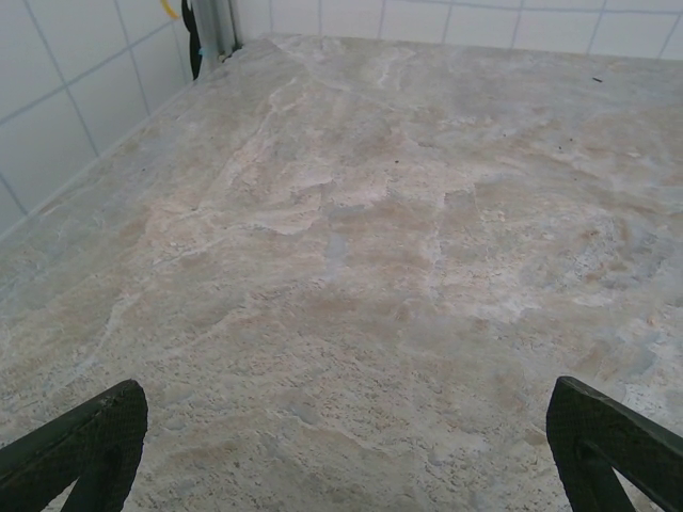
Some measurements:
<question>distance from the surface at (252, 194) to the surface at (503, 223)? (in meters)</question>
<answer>roughly 0.145 meters</answer>
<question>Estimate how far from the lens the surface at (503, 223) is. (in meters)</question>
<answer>roughly 0.229 meters</answer>
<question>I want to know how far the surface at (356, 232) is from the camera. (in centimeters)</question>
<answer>roughly 22.5 centimeters</answer>
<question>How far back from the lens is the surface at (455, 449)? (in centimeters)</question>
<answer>roughly 14.2 centimeters</answer>
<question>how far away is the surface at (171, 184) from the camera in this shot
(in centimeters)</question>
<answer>roughly 26.0 centimeters</answer>
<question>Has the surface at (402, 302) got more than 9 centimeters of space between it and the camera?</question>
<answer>yes</answer>
